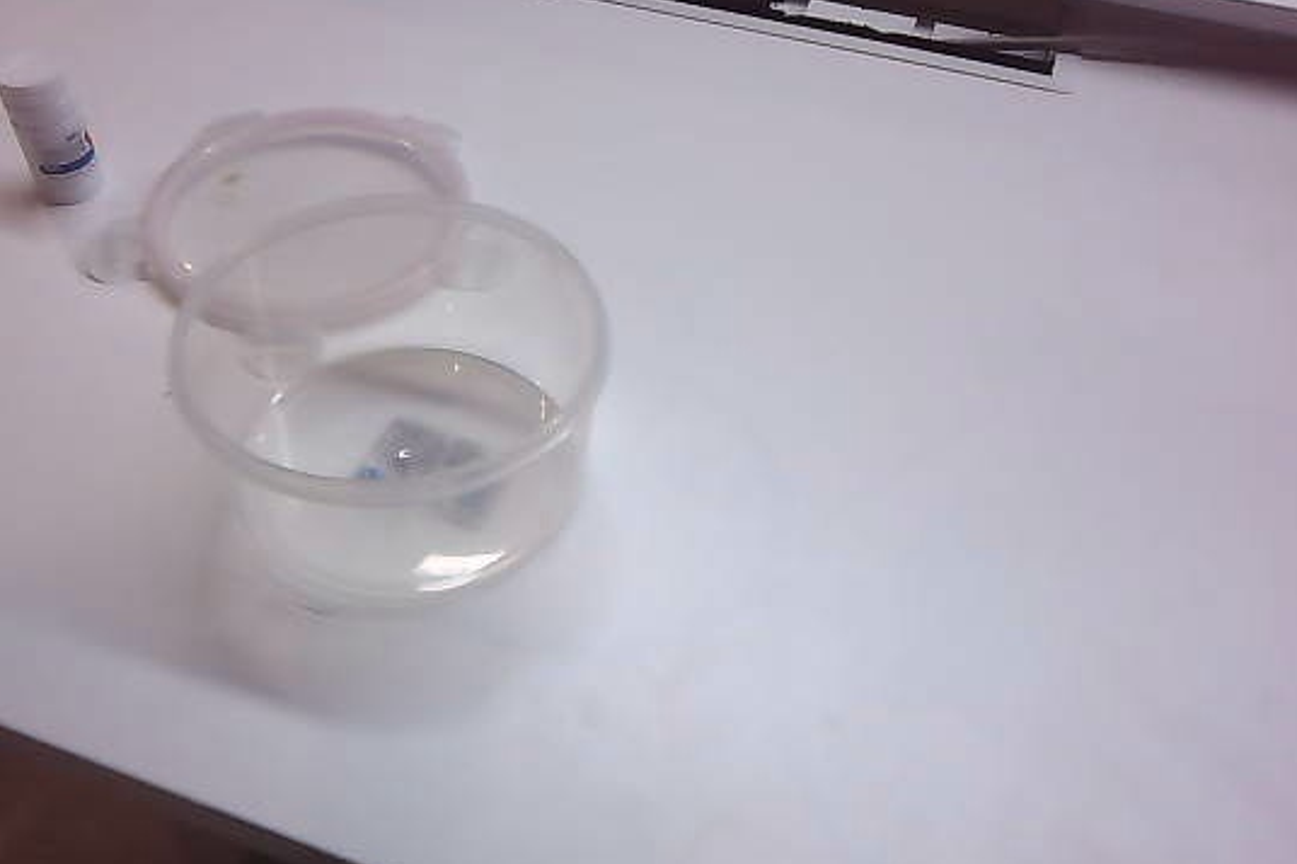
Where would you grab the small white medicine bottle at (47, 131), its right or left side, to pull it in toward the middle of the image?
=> Right.
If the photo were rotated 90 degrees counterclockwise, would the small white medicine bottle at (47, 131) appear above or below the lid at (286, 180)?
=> Below.
